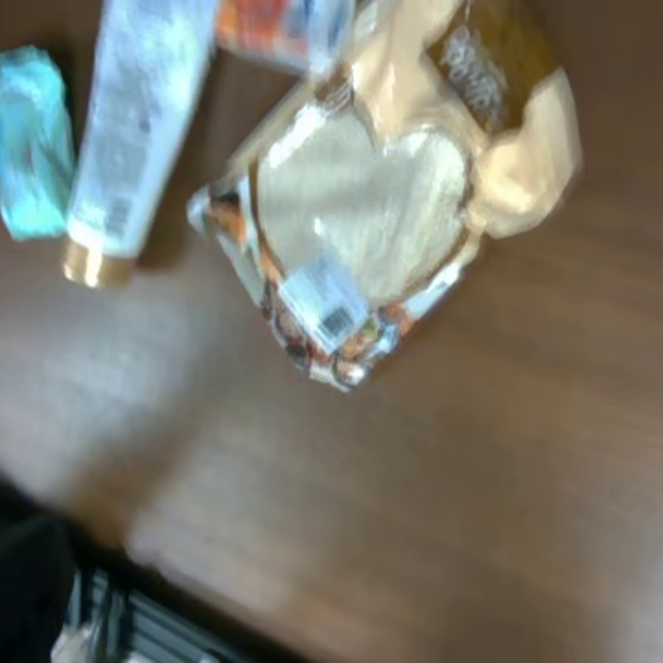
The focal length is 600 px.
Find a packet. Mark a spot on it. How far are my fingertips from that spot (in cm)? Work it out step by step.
Where the fingertips would meet: at (367, 549), depth ~ 9.5 cm
Packet: at (413, 157), depth ~ 31.4 cm
Forward = object depth - fingertip depth = 31.4 - 9.5 = 21.9 cm
Right of the fingertips ~ 2.4 cm
Down from the fingertips ~ -12.5 cm
Distance = sqrt(forward**2 + right**2 + down**2) = sqrt(21.9**2 + 2.4**2 + (-12.5)**2) = 25.3 cm
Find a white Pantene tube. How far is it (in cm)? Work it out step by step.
Pixel: (155, 46)
Edges: (86, 132), (178, 148)
Apparent size = sqrt((178 - 86)**2 + (148 - 132)**2) = 93 px
True size ~ 5.3 cm
Distance from the camera = focal length * true size / apparent size = 600 * 5.3 / 93 = 34.2 cm
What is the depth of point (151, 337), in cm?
43.2
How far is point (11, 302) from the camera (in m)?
0.494
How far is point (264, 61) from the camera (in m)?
0.350
